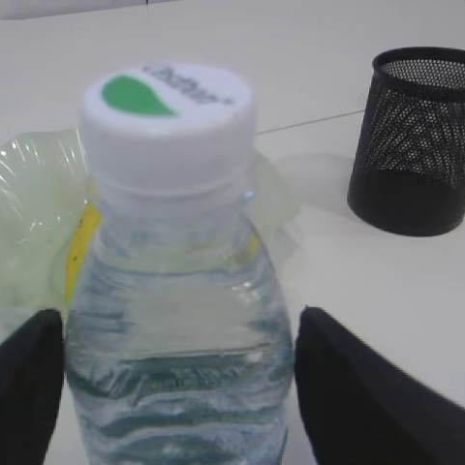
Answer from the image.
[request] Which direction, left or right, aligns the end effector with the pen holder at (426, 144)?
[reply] Right
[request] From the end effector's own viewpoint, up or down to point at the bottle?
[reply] Up
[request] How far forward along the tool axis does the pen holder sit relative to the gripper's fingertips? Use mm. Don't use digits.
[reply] One hundred ninety millimetres
